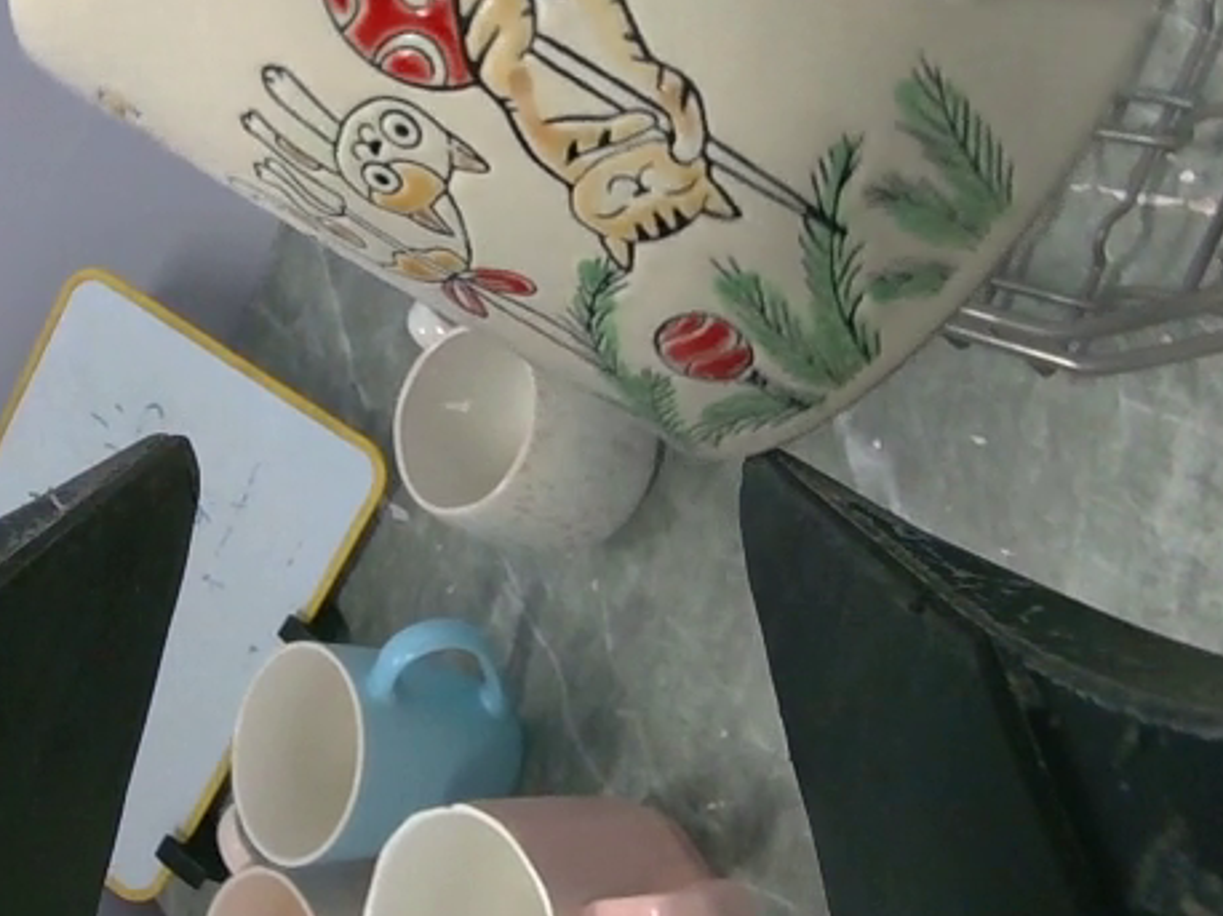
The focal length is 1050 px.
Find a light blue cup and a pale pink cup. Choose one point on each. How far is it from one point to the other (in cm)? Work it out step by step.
Light blue cup: pixel (380, 733), depth ~ 38.8 cm
Pale pink cup: pixel (594, 914), depth ~ 30.2 cm
Offset in the image plane ~ 7.3 cm
Depth offset = 38.8 - 30.2 = 8.6 cm
Distance = sqrt(offset in the image plane**2 + depth offset**2) = sqrt(7.3**2 + 8.6**2) = 11.3 cm
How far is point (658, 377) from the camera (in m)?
0.137
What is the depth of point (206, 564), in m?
0.556
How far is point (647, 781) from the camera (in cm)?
41.2
